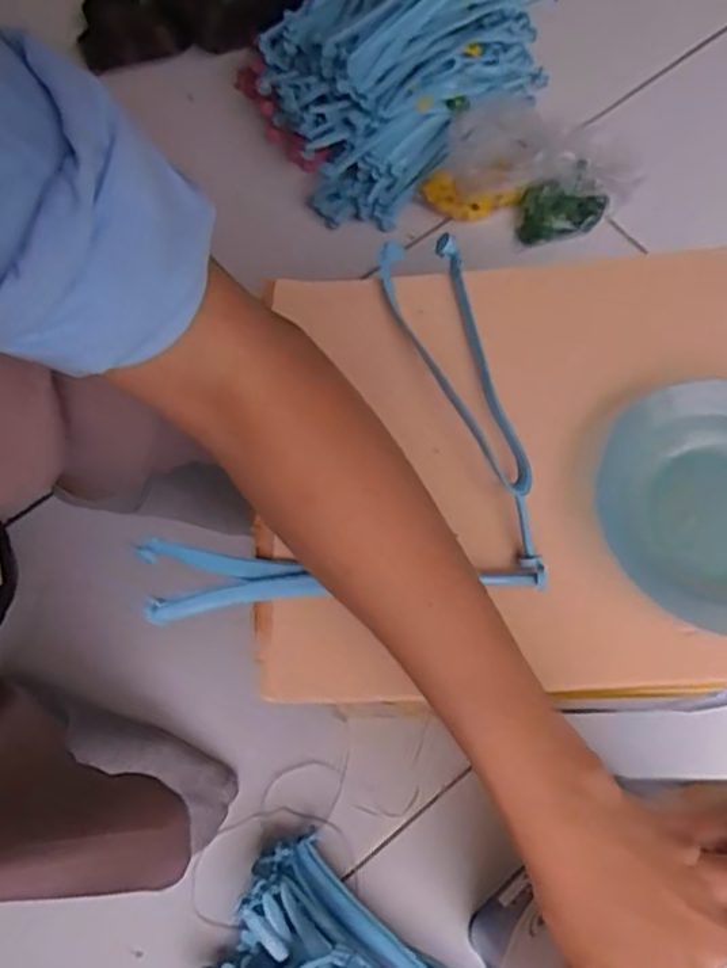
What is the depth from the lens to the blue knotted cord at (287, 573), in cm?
41.6
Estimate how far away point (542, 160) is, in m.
0.709
